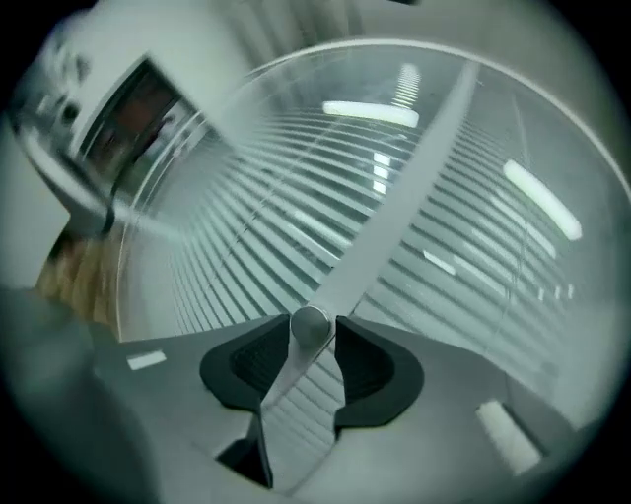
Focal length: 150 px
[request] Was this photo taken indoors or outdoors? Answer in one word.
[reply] Indoors
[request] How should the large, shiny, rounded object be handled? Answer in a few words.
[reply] Gently, without scratching it
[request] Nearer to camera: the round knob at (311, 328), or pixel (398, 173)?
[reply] the round knob at (311, 328)
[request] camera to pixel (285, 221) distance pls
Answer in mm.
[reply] Roughly 196 millimeters.
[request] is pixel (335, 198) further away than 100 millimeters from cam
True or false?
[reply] true
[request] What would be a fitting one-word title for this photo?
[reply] Reflections
